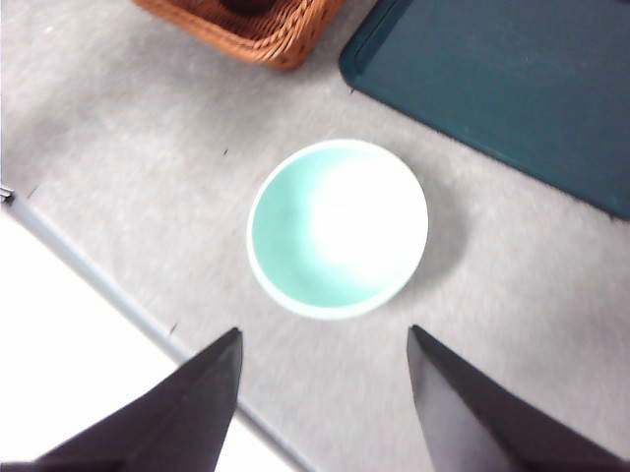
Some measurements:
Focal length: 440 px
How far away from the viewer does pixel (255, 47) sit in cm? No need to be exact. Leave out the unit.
34
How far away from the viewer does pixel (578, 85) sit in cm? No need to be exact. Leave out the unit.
32
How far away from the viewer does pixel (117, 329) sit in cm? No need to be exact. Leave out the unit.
38
